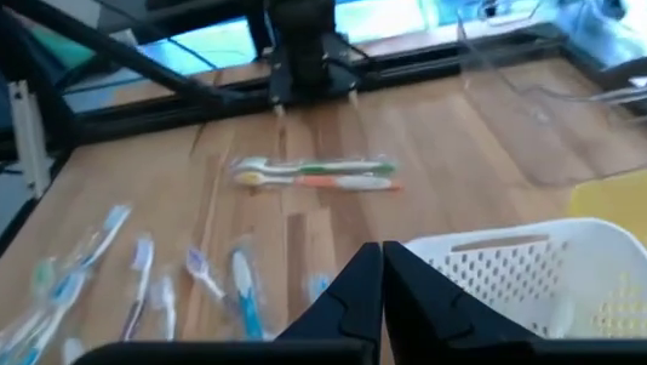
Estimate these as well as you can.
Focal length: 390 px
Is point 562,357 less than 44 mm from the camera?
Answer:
yes
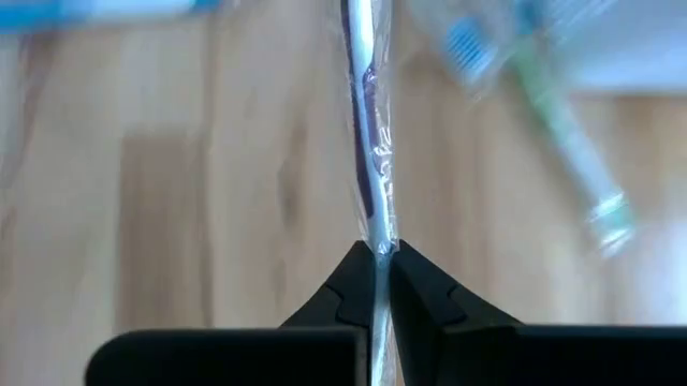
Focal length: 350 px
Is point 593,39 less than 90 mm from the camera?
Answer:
no
